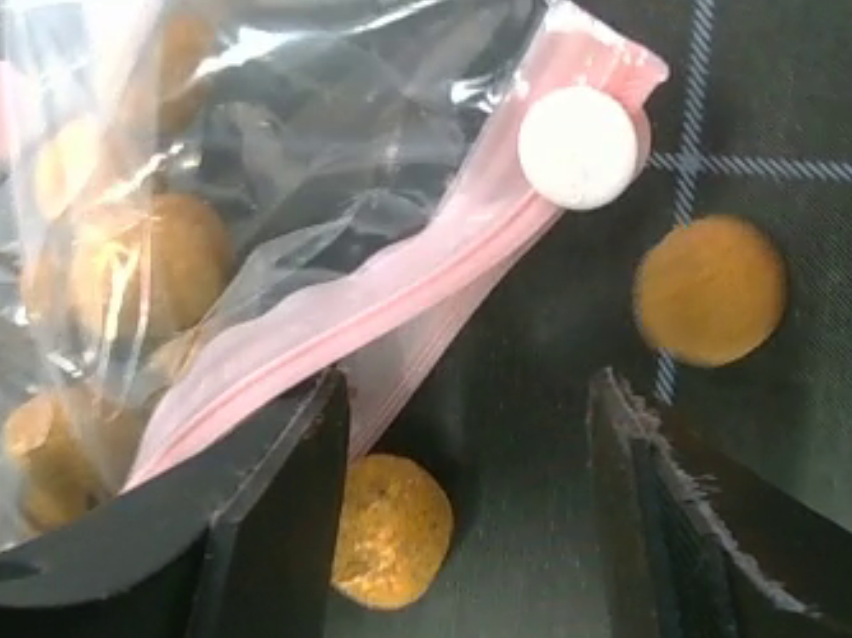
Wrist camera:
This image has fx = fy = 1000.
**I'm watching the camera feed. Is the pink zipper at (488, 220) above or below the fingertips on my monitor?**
above

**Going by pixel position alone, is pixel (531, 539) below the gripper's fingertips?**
yes

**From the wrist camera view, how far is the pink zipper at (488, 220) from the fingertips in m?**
0.028

